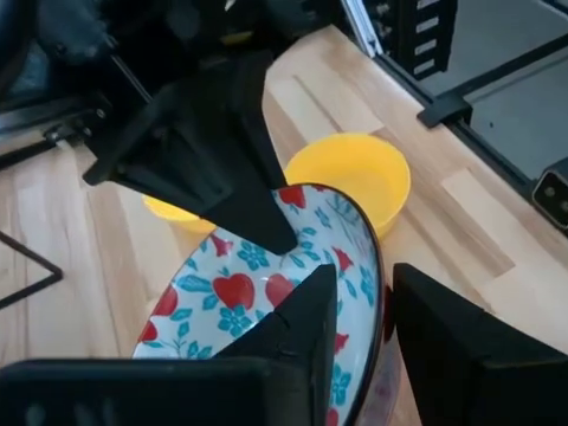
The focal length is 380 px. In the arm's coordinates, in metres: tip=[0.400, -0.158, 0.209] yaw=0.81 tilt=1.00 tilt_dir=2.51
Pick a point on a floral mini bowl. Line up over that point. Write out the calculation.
Floral mini bowl: at (233, 279)
Going straight down, the gripper lands at: (376, 313)
Offset right in the picture ≈ -0.064 m
Offset up in the picture ≈ 0.029 m
Picture right, in the arm's axes = (cos(yaw), sin(yaw)) = (cos(0.81), sin(0.81)) = (0.689, 0.724)
Picture up, in the arm's axes = (-sin(yaw), cos(yaw)) = (-0.724, 0.689)
Move = offset right * picture right + offset up * picture up = -0.064 * (0.689, 0.724) + 0.029 * (-0.724, 0.689) = (-0.065, -0.026) m
Target = tip + move = (0.400, -0.158) + (-0.065, -0.026) = (0.335, -0.184) m
Length of the move = sqrt((-0.065)^2 + (-0.026)^2) = 0.070 m
Already lined up (within 0.02 m)? 0.070 >= 0.02, so no
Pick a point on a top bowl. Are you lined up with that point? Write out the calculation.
Top bowl: at (349, 161)
Going straight down, the gripper lands at: (376, 313)
Offset right in the picture ≈ -0.030 m
Offset up in the picture ≈ 0.233 m
Picture right, in the arm's axes = (cos(yaw), sin(yaw)) = (cos(0.81), sin(0.81)) = (0.689, 0.724)
Picture up, in the arm's axes = (-sin(yaw), cos(yaw)) = (-0.724, 0.689)
Move = offset right * picture right + offset up * picture up = -0.030 * (0.689, 0.724) + 0.233 * (-0.724, 0.689) = (-0.189, 0.139) m
Target = tip + move = (0.400, -0.158) + (-0.189, 0.139) = (0.211, -0.019) m
Length of the move = sqrt((-0.189)^2 + 0.139^2) = 0.235 m
Lined up (within 0.02 m)? 0.235 >= 0.02, so no
